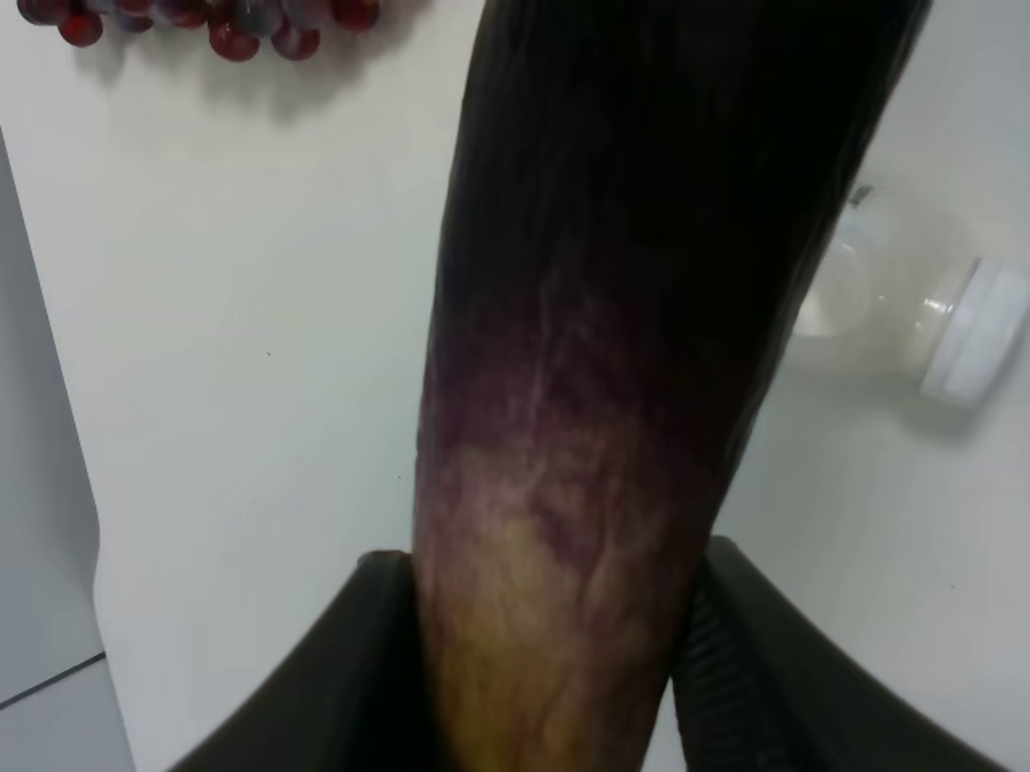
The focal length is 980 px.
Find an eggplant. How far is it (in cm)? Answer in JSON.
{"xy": [660, 151], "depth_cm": 7.6}
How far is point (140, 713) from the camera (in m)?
0.529
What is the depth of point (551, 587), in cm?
9.2
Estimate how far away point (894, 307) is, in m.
0.263
